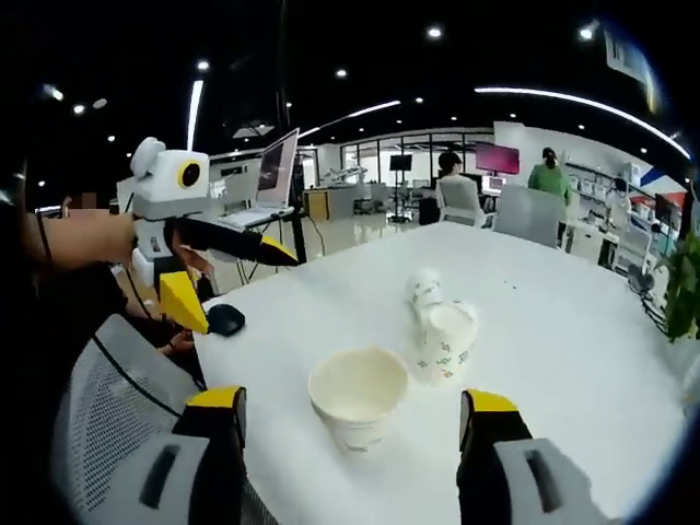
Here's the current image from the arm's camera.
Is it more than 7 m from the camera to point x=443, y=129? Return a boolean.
False
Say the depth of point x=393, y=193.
4.92 m
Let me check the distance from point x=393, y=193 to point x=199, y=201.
5.23 m
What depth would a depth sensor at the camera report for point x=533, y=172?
1.54 m
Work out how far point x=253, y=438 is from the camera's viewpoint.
0.20 m
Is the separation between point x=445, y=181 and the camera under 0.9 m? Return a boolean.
False
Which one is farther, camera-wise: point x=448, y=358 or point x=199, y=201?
Point x=448, y=358
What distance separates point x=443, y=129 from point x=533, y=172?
3.86 m
